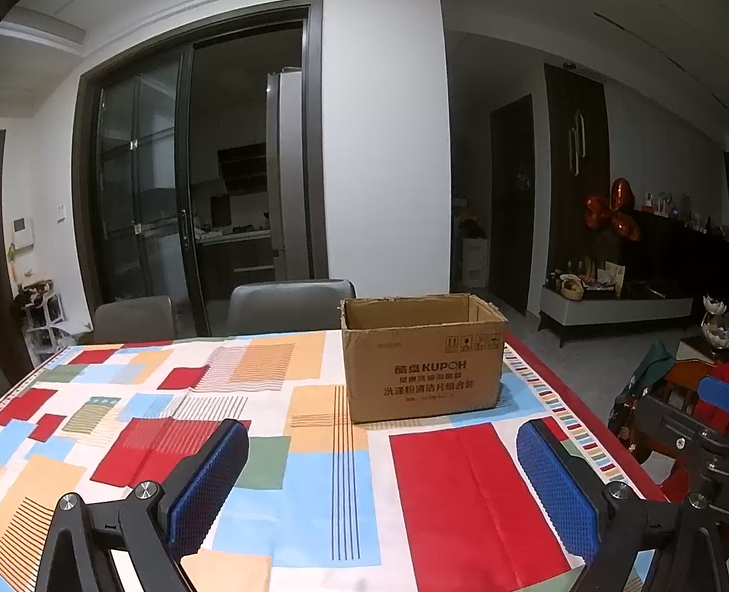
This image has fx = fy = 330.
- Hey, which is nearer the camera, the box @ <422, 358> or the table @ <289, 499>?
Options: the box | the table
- the table
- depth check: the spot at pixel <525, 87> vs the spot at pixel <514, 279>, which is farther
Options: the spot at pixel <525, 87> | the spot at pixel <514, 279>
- the spot at pixel <514, 279>
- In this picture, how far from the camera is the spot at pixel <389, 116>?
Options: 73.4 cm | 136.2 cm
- 136.2 cm
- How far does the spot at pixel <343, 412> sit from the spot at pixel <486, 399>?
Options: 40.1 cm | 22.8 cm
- 22.8 cm
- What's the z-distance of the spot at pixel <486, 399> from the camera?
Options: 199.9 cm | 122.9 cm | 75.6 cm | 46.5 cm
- 46.5 cm
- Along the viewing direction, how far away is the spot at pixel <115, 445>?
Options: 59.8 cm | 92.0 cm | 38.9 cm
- 38.9 cm
